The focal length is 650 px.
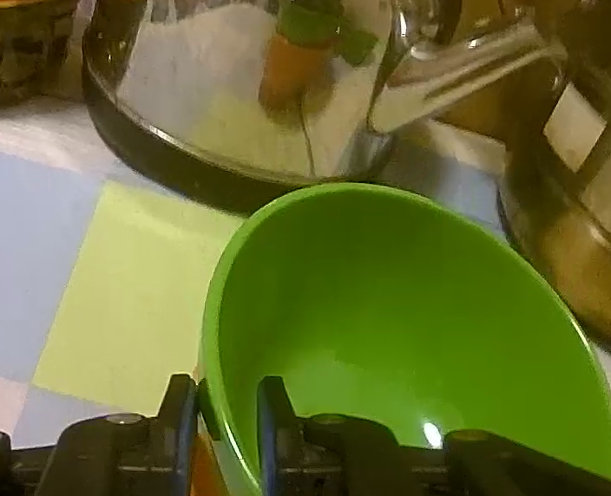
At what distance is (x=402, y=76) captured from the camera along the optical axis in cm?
33.9

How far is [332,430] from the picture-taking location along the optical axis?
109mm

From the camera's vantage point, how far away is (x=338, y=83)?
354mm

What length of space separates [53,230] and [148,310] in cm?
7.1

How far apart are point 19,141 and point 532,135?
34.6 centimetres

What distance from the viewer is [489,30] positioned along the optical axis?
0.985ft

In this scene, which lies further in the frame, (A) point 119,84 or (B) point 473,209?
(B) point 473,209

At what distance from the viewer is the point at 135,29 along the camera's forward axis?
0.343 metres

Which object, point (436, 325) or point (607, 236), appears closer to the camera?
point (436, 325)

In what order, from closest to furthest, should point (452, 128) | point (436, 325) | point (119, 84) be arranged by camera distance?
point (436, 325)
point (119, 84)
point (452, 128)

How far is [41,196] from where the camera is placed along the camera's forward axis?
340mm

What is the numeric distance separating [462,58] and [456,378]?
0.537 ft

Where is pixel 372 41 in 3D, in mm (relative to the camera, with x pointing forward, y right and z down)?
(341, 38, -112)

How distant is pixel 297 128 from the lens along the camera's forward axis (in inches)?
14.36

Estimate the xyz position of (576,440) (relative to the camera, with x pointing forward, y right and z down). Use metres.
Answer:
(0.201, 0.094, 0.065)

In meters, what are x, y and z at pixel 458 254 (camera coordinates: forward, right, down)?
(0.234, 0.056, 0.002)

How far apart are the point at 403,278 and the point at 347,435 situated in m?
0.137

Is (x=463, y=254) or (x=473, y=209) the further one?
(x=473, y=209)

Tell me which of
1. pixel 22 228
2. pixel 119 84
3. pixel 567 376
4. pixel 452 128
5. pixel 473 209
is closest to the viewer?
pixel 567 376

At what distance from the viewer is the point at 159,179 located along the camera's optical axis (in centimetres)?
38.1

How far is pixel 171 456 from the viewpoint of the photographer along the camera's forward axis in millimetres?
101

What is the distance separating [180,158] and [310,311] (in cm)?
17.1

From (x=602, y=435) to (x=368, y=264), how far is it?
10.4cm
